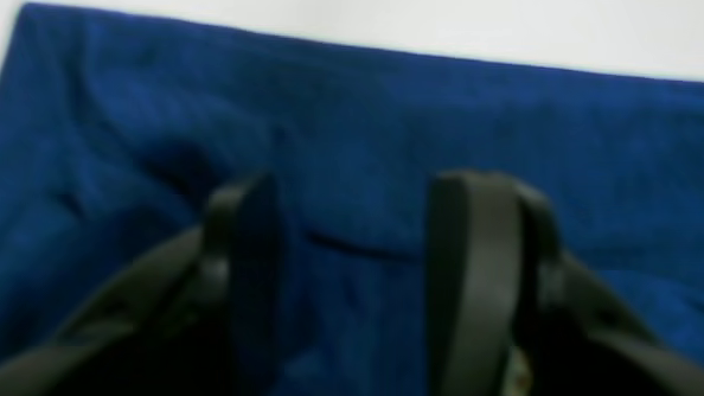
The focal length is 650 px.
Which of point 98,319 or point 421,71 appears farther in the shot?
point 421,71

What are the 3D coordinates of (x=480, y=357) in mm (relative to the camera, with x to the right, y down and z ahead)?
(18, 23, 89)

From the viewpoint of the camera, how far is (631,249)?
21.0 cm

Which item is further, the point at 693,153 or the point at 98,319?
the point at 693,153

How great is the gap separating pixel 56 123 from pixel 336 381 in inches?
3.89

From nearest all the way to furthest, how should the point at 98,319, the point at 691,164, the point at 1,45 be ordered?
the point at 98,319
the point at 1,45
the point at 691,164

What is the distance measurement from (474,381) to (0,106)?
12.9cm

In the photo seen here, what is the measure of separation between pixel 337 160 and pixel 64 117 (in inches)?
2.74

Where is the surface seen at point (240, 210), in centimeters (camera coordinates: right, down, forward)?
(-1.7, 0.2, 10.0)

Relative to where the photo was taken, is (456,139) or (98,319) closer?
(98,319)

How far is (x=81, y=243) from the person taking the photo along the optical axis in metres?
0.160

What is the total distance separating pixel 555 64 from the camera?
209 mm

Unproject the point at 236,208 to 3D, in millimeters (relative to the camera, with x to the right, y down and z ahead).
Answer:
(-18, 2, 99)

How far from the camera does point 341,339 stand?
0.182 meters

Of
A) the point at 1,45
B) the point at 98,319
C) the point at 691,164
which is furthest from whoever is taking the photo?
the point at 691,164

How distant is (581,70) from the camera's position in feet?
0.695

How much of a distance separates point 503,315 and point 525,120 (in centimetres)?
12.6

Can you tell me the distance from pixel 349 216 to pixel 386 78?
41 mm

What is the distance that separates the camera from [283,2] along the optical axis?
18.0 cm

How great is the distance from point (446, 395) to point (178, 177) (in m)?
0.101

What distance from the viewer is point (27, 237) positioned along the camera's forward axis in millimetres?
157

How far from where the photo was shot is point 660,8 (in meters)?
0.225

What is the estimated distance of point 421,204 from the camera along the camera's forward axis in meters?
0.189
